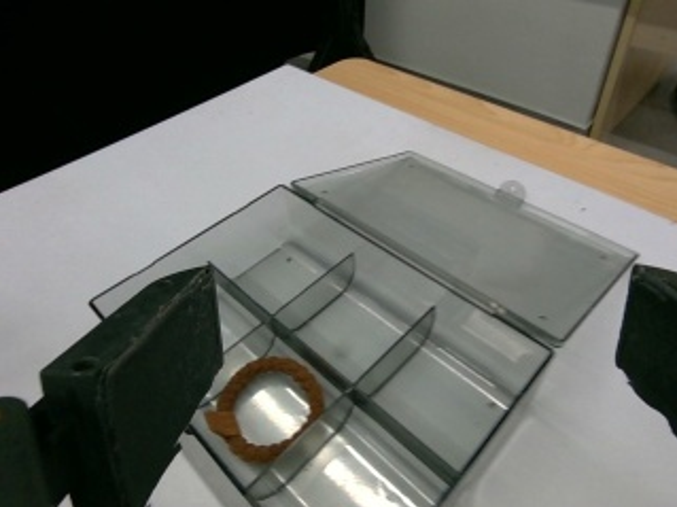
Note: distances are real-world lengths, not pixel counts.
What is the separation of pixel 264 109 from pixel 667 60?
173.8 cm

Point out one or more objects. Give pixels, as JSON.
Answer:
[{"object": "brown ring", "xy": [264, 408]}, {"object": "clear box", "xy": [355, 327]}]

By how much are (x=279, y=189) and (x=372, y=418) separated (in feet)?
0.475

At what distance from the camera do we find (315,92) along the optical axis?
46.1 cm

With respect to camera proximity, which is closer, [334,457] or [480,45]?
[334,457]

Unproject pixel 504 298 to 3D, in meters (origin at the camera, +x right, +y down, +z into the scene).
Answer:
(0.082, 0.022, 0.222)

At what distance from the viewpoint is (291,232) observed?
31.0 centimetres

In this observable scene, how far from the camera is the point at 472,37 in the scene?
1.398 metres

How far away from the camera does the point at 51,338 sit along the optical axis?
0.280 m

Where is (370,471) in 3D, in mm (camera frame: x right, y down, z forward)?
(14, 96, 201)

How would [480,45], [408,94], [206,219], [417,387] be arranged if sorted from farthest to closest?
[480,45], [408,94], [206,219], [417,387]

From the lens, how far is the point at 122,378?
0.209 ft

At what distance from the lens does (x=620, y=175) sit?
35.6 cm

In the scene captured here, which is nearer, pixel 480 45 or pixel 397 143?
pixel 397 143

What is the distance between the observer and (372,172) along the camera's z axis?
352 mm

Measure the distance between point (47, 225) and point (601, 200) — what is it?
1.307 feet

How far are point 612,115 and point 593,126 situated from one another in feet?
0.319

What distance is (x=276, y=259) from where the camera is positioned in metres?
0.300
